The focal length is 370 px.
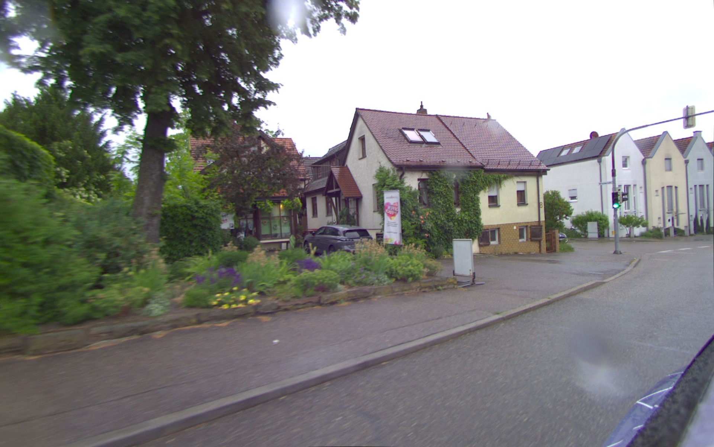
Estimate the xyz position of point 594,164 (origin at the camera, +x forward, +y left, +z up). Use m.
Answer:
(36.07, -23.70, 5.15)

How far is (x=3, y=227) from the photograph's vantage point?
404 centimetres

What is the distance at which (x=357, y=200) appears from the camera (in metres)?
20.0

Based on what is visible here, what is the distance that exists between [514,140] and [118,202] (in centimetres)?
2016

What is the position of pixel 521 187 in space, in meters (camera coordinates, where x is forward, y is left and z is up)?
(19.58, -8.97, 1.63)

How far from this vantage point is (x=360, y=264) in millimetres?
7687

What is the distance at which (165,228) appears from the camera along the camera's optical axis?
11633 mm

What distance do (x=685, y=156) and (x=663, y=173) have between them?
388cm

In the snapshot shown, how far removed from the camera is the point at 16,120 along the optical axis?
596 inches

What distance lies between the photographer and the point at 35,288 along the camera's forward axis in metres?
4.19

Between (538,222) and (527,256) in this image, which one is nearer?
(527,256)

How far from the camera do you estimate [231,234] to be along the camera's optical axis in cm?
1434

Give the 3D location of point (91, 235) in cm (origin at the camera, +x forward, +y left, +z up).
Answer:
(576, 407, -25)

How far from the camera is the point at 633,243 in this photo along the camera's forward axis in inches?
1063

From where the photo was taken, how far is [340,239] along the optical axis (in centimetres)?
1529

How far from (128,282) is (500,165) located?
1762 centimetres

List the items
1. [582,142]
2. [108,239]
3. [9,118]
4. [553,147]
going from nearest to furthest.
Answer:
[108,239] < [9,118] < [582,142] < [553,147]

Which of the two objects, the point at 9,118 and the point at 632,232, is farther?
the point at 632,232

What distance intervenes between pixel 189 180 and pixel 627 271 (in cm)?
1568

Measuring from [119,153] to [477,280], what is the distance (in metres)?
11.4

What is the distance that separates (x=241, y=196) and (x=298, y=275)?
8.50 metres

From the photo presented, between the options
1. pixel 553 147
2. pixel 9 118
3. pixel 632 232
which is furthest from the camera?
pixel 553 147
